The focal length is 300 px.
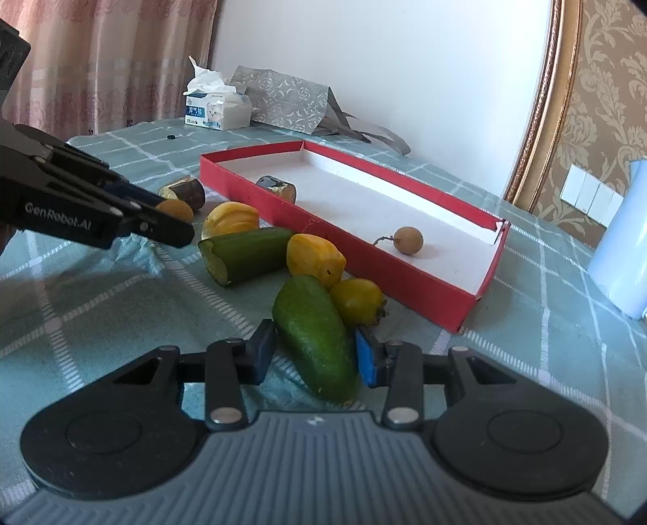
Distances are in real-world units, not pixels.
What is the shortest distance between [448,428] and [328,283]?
0.438ft

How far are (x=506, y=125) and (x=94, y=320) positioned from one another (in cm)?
86.6

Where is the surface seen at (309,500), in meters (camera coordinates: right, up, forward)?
(-0.001, -0.038, 0.035)

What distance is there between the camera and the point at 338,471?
42mm

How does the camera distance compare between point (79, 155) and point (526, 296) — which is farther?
point (526, 296)

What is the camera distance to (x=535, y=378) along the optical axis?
0.534ft

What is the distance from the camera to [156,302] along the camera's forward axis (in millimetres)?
172

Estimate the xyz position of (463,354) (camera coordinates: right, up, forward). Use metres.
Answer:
(0.046, -0.030, 0.080)

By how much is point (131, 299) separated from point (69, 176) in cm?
9.2

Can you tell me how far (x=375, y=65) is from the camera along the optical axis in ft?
2.45

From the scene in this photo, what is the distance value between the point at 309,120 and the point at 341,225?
0.40 meters

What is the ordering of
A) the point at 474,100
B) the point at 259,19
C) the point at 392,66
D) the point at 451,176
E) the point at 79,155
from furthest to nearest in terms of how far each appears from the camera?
the point at 259,19 → the point at 392,66 → the point at 474,100 → the point at 451,176 → the point at 79,155

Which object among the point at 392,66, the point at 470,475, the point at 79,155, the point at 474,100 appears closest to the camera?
the point at 470,475

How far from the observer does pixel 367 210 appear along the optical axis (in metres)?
0.33

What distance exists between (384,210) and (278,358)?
24.1 cm

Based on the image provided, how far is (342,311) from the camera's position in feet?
0.56

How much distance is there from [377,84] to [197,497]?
0.94 metres

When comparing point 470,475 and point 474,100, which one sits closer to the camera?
point 470,475

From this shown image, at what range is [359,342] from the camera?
0.12m

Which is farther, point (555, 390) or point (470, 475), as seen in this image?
point (555, 390)

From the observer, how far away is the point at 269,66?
3.124 ft

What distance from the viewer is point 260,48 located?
939 mm

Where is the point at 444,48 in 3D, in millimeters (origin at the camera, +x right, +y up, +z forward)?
(353, 558, 614)
